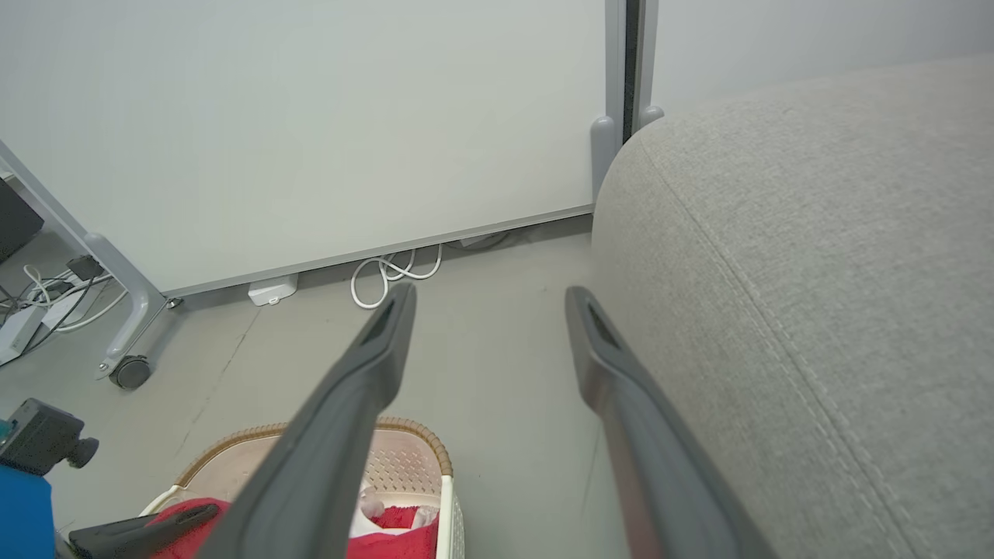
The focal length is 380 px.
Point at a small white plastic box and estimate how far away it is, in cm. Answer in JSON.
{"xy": [272, 290], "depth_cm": 81.2}
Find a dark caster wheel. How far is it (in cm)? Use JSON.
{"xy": [128, 372], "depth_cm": 68.8}
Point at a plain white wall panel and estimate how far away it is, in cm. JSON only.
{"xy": [311, 116], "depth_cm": 58.3}
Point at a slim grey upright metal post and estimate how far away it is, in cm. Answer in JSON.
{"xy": [613, 78], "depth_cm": 58.2}
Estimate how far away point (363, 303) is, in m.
0.76
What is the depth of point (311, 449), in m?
0.06
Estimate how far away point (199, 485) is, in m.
0.38
